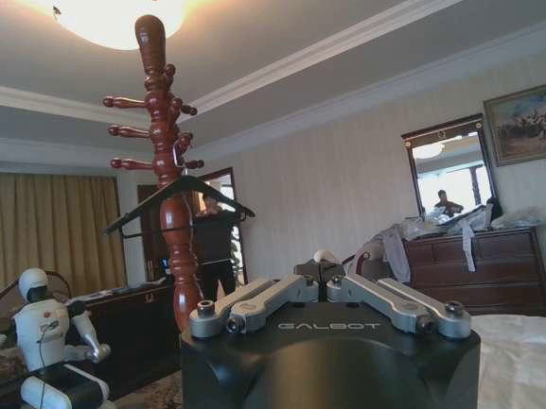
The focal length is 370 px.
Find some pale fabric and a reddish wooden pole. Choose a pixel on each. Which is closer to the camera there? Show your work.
Pale fabric: at (55, 217), depth ≈ 469.4 cm
Reddish wooden pole: at (165, 107), depth ≈ 105.5 cm
Depths: 105.5 < 469.4
Closer to the camera: reddish wooden pole
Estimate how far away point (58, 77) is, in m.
3.039
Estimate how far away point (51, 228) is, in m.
4.632
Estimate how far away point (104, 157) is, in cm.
469.5
